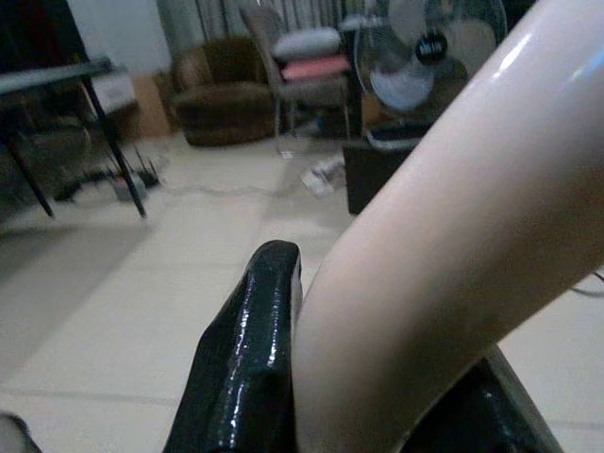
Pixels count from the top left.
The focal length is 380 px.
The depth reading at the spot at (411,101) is 1123 mm.
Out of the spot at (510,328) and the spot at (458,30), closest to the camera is the spot at (510,328).
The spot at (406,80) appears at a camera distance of 1104 mm.
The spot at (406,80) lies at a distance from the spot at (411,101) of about 61 mm.
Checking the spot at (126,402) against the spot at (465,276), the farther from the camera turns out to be the spot at (126,402).
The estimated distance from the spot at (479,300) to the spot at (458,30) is 1183 mm.
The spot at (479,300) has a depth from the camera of 61 mm.
